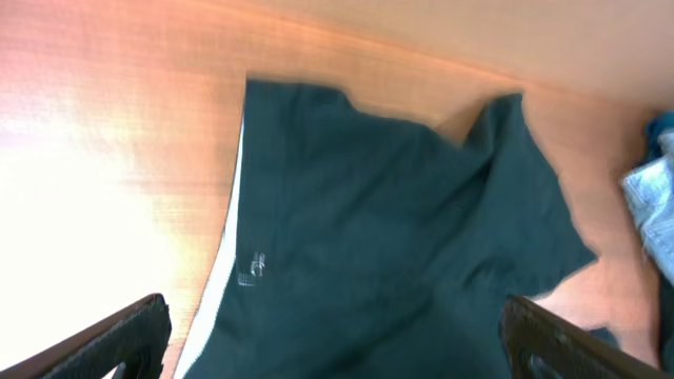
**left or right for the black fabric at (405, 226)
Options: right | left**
right

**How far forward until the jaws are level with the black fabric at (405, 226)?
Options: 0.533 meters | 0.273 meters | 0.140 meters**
0.273 meters

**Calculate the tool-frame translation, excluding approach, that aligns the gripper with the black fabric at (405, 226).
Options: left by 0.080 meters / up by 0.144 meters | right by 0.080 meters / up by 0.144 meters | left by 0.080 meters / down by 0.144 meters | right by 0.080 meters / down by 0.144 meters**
right by 0.080 meters / down by 0.144 meters

